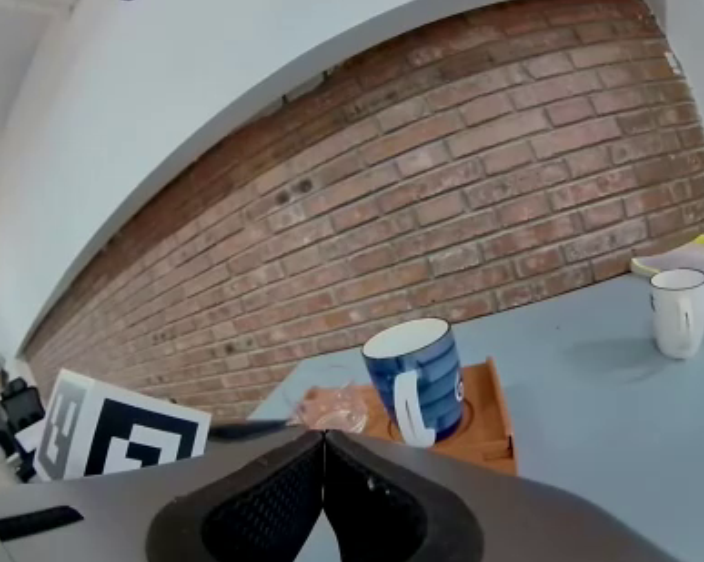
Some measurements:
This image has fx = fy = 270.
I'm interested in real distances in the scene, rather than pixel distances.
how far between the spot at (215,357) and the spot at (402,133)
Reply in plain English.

The vector from the spot at (215,357) to the spot at (402,133) has a length of 34.8 in.

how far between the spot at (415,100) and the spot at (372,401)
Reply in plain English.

The vector from the spot at (415,100) to the spot at (372,401) has a length of 24.1 in.

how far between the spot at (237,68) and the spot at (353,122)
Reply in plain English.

The vector from the spot at (237,68) to the spot at (353,122) has a length of 11.6 in.

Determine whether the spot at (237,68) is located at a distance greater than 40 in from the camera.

Nope

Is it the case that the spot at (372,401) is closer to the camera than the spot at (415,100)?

Yep

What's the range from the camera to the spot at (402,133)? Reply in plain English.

Relative to the camera, the spot at (402,133) sits at a depth of 23.0 in.

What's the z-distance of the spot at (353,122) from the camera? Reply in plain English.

The distance from the camera to the spot at (353,122) is 23.8 in.

